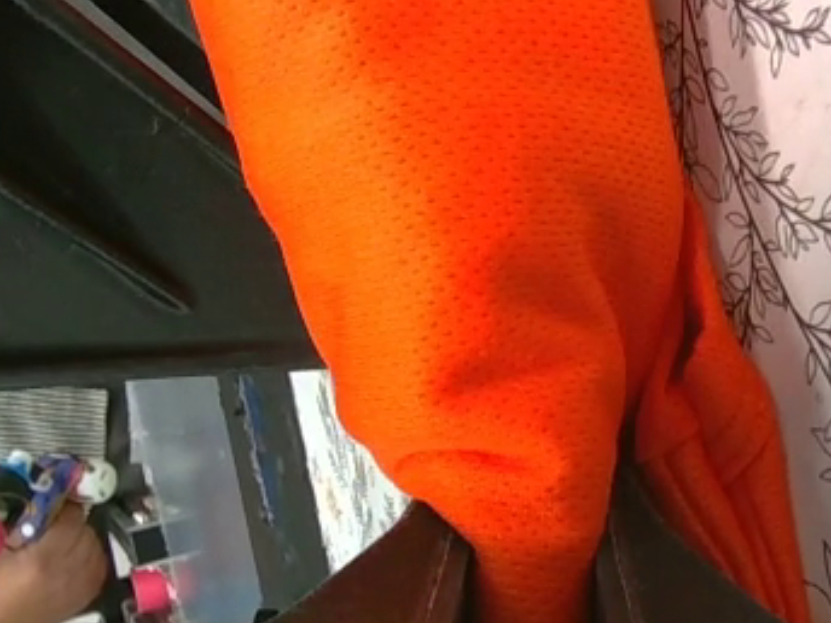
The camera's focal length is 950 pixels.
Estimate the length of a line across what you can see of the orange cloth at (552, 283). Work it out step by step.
Actual size ~ 5.4 cm
Edge pixels: (319, 345), (704, 243)
Apparent size = sqrt((704 - 319)**2 + (345 - 243)**2) = 398 px
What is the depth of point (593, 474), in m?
0.105
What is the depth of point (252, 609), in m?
0.495
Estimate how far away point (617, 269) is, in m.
0.114
